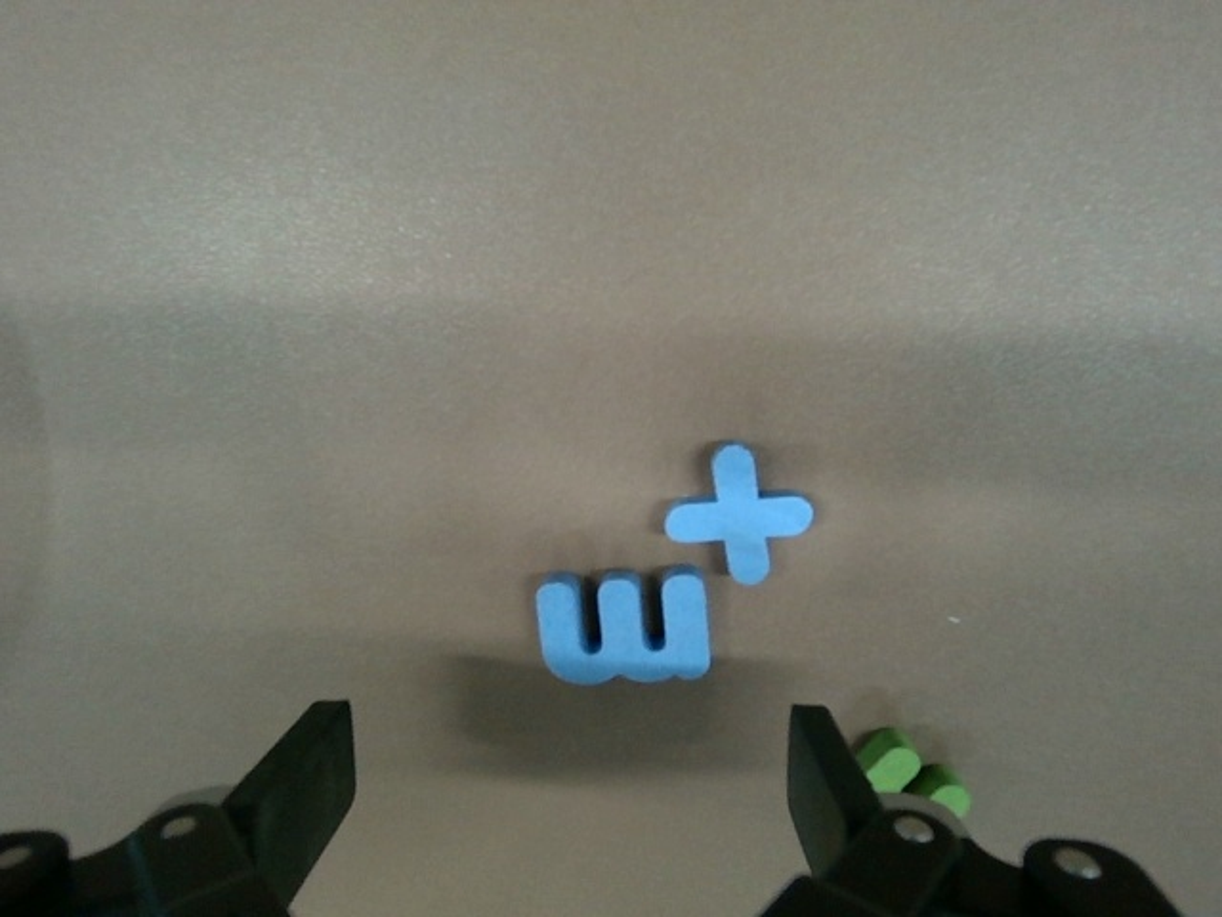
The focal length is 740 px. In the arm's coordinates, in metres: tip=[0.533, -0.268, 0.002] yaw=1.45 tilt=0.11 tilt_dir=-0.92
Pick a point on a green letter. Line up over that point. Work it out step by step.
Green letter: pixel (913, 768)
Where the gripper would land: (575, 726)
Error right in the image ≈ 0.075 m
Error up in the image ≈ -0.004 m
Image right, in the arm's axes = (cos(yaw), sin(yaw)) = (cos(1.45), sin(1.45)) = (0.121, 0.993)
Image up, in the arm's axes = (-sin(yaw), cos(yaw)) = (-0.993, 0.121)
Move = error right * image right + error up * image up = 0.075 * (0.121, 0.993) + (-0.004) * (-0.993, 0.121) = (0.013, 0.074) m
Goal = tip + move = (0.533, -0.268) + (0.013, 0.074) = (0.546, -0.194) m
Distance to move = sqrt(0.013^2 + 0.074^2) = 0.075 m
Lined up before moving (within 0.02 m)? 0.075 >= 0.02, so no
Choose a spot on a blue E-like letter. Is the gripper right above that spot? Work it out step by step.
Blue E-like letter: pixel (627, 627)
Where the gripper would land: (575, 726)
Error right in the image ≈ 0.013 m
Error up in the image ≈ 0.028 m
Image right, in the arm's axes = (cos(yaw), sin(yaw)) = (cos(1.45), sin(1.45)) = (0.121, 0.993)
Image up, in the arm's axes = (-sin(yaw), cos(yaw)) = (-0.993, 0.121)
Move = error right * image right + error up * image up = 0.013 * (0.121, 0.993) + 0.028 * (-0.993, 0.121) = (-0.026, 0.016) m
Goal = tip + move = (0.533, -0.268) + (-0.026, 0.016) = (0.507, -0.252) m
Distance to move = sqrt((-0.026)^2 + 0.016^2) = 0.031 m
Lined up (within 0.02 m)? 0.031 >= 0.02, so no
